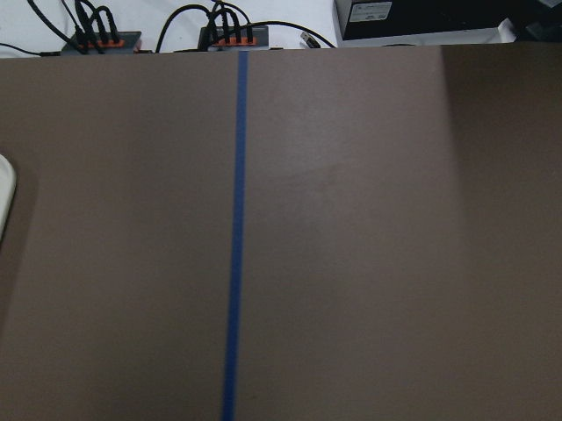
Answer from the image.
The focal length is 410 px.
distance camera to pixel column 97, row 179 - 392 mm
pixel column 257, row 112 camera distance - 418 mm
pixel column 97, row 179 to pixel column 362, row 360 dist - 297 mm
